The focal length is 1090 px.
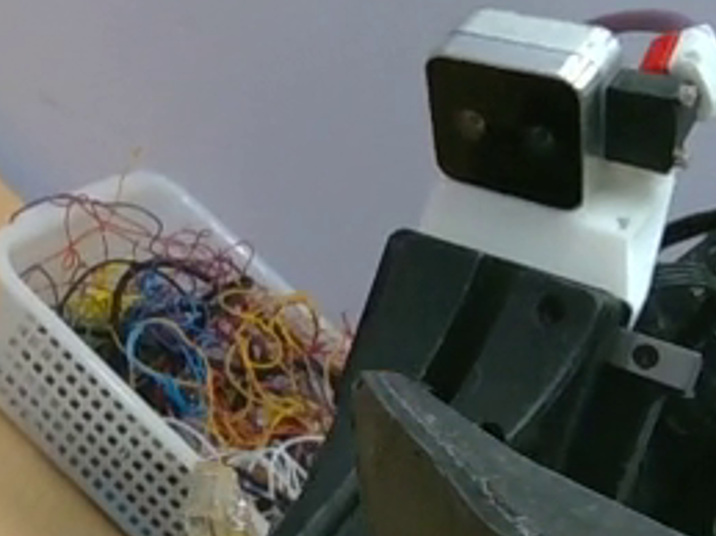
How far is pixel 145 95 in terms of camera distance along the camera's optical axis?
2.803ft

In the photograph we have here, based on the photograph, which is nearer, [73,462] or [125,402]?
[125,402]

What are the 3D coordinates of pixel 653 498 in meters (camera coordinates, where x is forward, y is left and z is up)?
(0.349, -0.088, -0.070)

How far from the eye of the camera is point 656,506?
1.158ft

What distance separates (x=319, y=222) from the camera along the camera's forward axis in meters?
0.844

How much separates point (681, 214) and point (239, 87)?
32.9 cm

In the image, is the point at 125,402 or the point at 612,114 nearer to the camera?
the point at 612,114

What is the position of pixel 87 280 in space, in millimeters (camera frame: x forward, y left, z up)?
(728, 186, -9)

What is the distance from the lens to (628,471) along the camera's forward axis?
27.4 cm

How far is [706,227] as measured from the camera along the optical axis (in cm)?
34.0

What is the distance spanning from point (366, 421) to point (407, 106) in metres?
0.685

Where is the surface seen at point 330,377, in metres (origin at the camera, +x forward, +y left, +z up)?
(0.801, 0.022, -0.080)

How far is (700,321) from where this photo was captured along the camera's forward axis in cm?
32.2

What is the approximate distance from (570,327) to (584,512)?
0.162m

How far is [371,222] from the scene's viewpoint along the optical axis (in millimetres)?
835

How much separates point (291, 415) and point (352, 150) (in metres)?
0.218

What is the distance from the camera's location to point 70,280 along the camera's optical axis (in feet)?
2.376

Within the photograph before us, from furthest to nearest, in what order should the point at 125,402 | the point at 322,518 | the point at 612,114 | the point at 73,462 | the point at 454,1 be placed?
the point at 454,1 → the point at 73,462 → the point at 125,402 → the point at 612,114 → the point at 322,518

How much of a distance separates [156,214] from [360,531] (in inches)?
23.90

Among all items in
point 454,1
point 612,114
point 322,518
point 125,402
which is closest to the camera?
point 322,518

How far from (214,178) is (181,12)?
0.132 metres

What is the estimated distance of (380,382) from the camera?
0.138 metres
